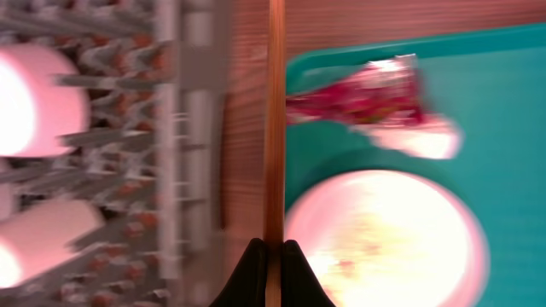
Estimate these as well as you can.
d(point (308, 131), point (37, 81)) (inches): 10
point (171, 168) distance from lens (inches): 8
camera depth of point (37, 81) (inches): 10
estimated depth of point (194, 225) (inches): 10
